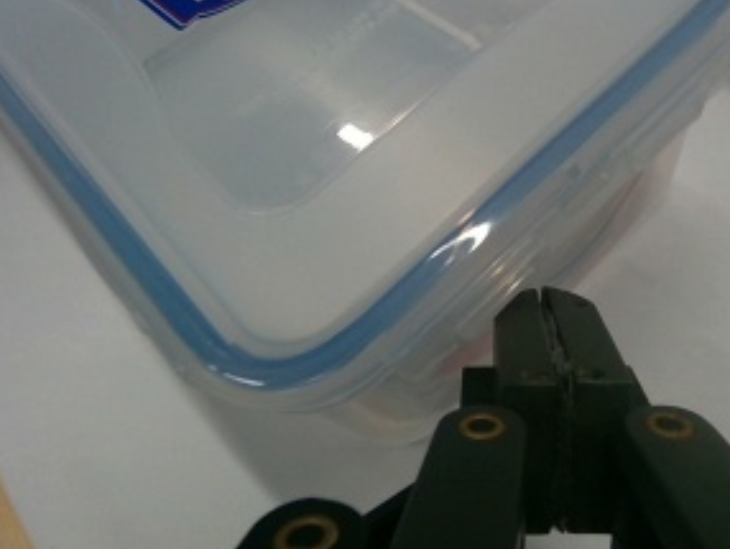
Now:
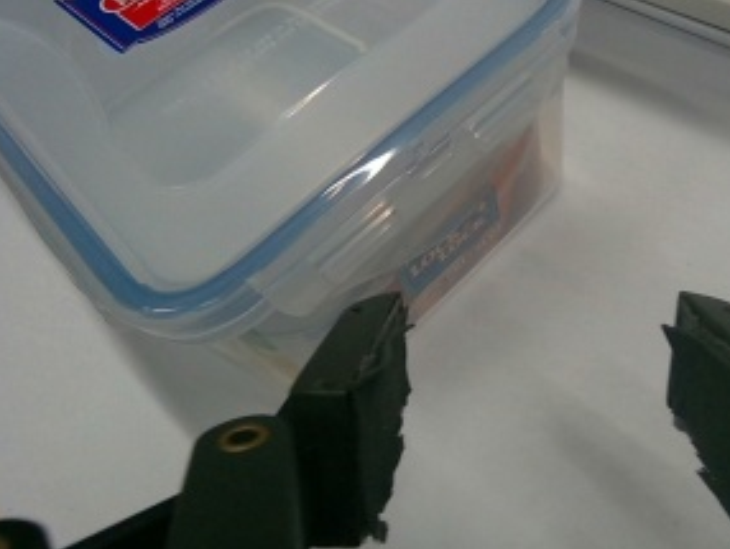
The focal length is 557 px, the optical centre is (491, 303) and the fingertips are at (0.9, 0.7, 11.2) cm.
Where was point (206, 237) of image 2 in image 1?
[303, 281]
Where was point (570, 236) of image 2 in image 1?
[681, 250]
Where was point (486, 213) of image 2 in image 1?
[602, 231]
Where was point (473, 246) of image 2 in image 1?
[581, 265]
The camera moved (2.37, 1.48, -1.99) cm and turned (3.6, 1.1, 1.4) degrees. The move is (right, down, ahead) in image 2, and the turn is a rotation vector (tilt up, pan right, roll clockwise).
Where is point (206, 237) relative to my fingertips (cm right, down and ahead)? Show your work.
Match in image 1: (303, 281)
Lens distortion: small
With the camera's turn undone = (303, 281) rotated by (-3.6, -1.1, -1.4) degrees = (291, 321)
Parallax in x = 291 - 206 = 85 px
Pixels from centre = 291 - 491 = -200 px
Depth = (focal length * move right - pixels from centre * move ahead) / parallax = (557 * 2.37 - (-200) * (-1.99)) / 85 = (1320.09 - 398) / 85 = 922.09 / 85 = 10.8 cm
Right of the camera = (x - centre x) * depth / focal length = (206 - 491) * 10.8 / 557 = -5.5 cm
Down from the camera = (y - centre y) * depth / focal length = (237 - 303) * 10.8 / 557 = -1.3 cm
From the fingertips = (right, down, depth) - fingertips = (-5.5, -1.3, 10.8) - (0.9, 0.7, 11.2) = (-6.4, -2.0, -0.4) cm
If I closed now, would that point be between the fingertips? no
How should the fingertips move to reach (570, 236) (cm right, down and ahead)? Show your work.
Match in image 1: (681, 250)
Lens distortion: small
With the camera's turn undone = (681, 250) rotated by (-3.6, -1.1, -1.4) degrees = (667, 281)
Parallax in x = 667 - 570 = 97 px
Pixels from centre = 667 - 491 = 176 px
Depth = (focal length * move right - pixels from centre * move ahead) / parallax = (557 * 2.37 - 176 * (-1.99)) / 97 = (1320.09 - (-350.24)) / 97 = 1670.33 / 97 = 17.2 cm
Right of the camera = (x - centre x) * depth / focal length = (570 - 491) * 17.2 / 557 = 2.4 cm
Down from the camera = (y - centre y) * depth / focal length = (236 - 303) * 17.2 / 557 = -2.1 cm
From the fingertips = (right, down, depth) - fingertips = (2.4, -2.1, 17.2) - (0.9, 0.7, 11.2) = (1.5, -2.8, 6.0) cm
If I closed now, would that point be between the fingertips? no
